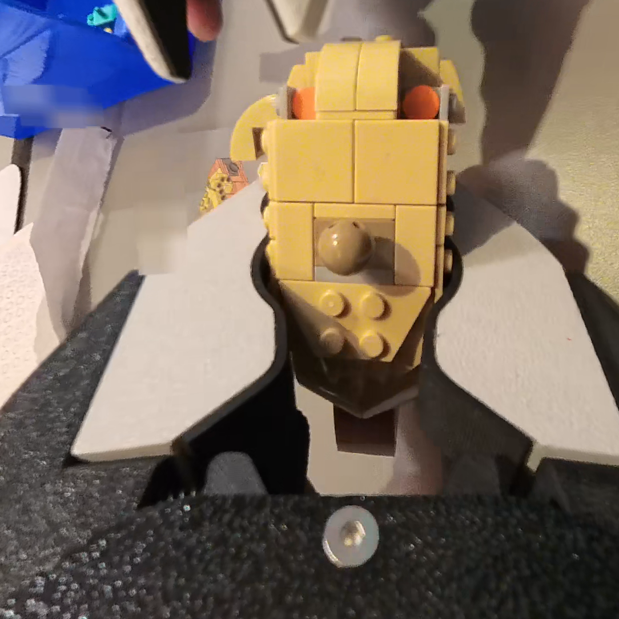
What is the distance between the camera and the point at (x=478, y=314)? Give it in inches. 3.2 inches
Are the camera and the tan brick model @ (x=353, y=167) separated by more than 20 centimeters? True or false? False
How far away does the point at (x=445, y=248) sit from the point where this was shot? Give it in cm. 9.5 centimeters
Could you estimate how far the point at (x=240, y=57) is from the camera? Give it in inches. 9.7 inches
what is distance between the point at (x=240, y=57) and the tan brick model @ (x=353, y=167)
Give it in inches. 8.0 inches
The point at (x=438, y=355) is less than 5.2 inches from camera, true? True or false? True
